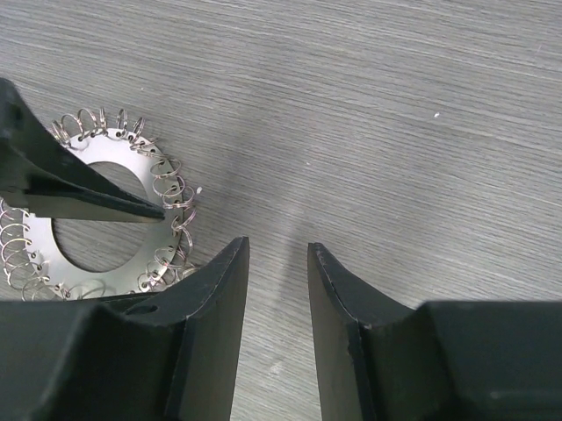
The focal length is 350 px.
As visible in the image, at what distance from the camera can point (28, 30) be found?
11.56 inches

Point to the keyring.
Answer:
(135, 267)

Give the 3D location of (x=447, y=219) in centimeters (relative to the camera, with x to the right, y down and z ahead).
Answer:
(10.6, 0.6, 22.0)

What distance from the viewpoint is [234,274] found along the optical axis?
11.0 cm

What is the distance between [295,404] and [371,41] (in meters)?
0.25

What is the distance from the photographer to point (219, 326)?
0.280 ft

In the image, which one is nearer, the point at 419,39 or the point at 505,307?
the point at 505,307

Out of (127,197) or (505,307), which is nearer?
(505,307)

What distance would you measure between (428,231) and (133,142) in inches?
8.80

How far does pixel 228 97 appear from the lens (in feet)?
0.83

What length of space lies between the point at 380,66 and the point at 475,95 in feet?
0.21

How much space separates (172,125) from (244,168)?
0.07 meters

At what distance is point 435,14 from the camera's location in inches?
9.18

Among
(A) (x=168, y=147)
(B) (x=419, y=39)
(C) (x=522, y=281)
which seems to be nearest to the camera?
(C) (x=522, y=281)

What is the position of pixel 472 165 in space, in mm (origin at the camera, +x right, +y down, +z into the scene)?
(123, -29, 220)

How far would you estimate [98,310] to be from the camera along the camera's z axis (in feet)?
0.12

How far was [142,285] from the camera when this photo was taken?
9.95 inches

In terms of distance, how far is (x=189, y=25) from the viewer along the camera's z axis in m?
0.27
